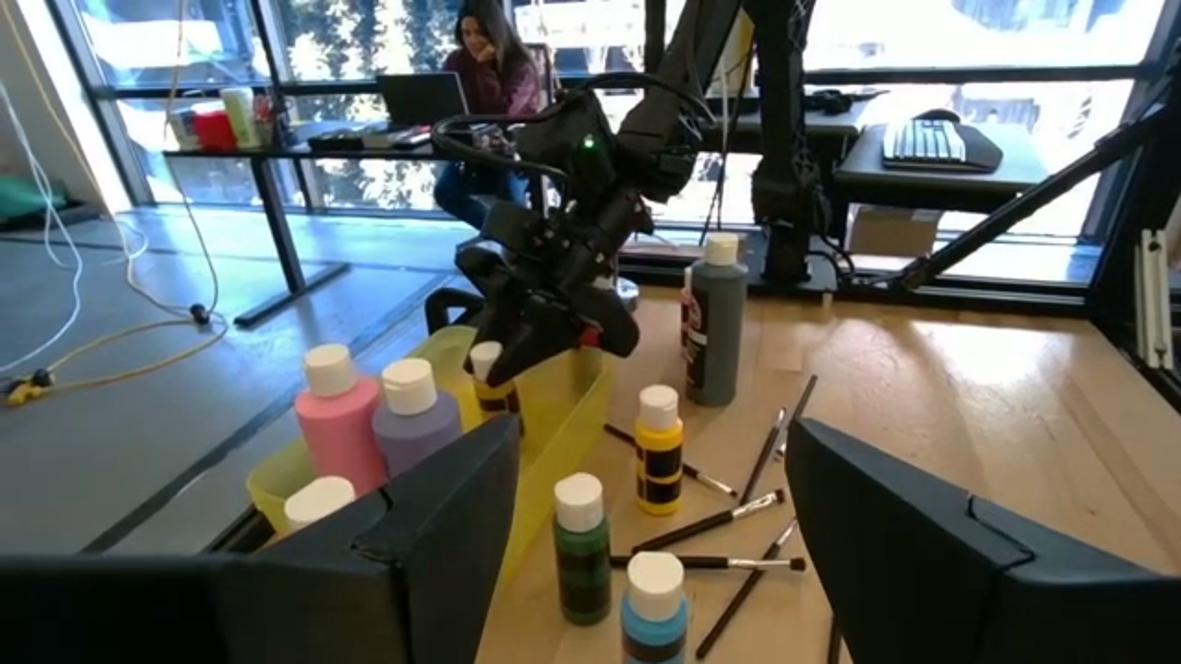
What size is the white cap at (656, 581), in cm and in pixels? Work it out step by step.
Real size ≈ 3.1 cm
Edge pixels: (656, 552), (656, 620)
Apparent size = 620 - 552 = 68 px
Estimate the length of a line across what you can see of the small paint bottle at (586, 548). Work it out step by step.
Real size ≈ 3.1 cm
Edge pixels: (557, 551), (610, 546)
Apparent size = √((610 - 557)² + (551 - 546)²) = 53 px
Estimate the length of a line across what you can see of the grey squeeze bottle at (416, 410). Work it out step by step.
Real size ≈ 4.7 cm
Edge pixels: (373, 427), (452, 397)
Apparent size = √((452 - 373)² + (427 - 397)²) = 85 px
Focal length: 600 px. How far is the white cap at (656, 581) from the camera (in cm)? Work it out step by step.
Depth = focal length × real size / apparent size = 600 × 3.1 / 68 = 27.4 cm
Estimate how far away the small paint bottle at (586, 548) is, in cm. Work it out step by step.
Depth = focal length × real size / apparent size = 600 × 3.1 / 53 = 35.1 cm
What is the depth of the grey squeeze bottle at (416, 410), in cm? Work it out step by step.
Depth = focal length × real size / apparent size = 600 × 4.7 / 85 = 33.2 cm
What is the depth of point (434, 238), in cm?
360.8
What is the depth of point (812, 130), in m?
1.110
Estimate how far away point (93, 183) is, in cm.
396.3
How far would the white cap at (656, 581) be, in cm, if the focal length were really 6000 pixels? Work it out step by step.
Depth = focal length × real size / apparent size = 6000 × 3.1 / 68 = 273.5 cm
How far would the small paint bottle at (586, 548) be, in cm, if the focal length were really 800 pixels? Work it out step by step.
Depth = focal length × real size / apparent size = 800 × 3.1 / 53 = 46.8 cm
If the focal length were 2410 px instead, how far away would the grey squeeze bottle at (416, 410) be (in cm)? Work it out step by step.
Depth = focal length × real size / apparent size = 2410 × 4.7 / 85 = 133.3 cm
